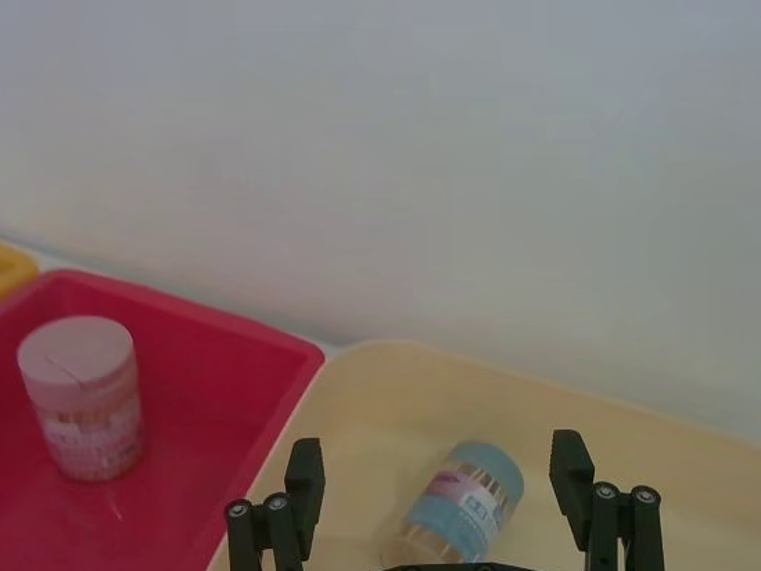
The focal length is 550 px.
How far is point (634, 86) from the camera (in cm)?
29.8
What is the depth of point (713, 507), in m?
0.358
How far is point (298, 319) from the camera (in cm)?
44.4
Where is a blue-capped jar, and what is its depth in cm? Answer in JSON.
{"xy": [458, 501], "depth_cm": 29.6}
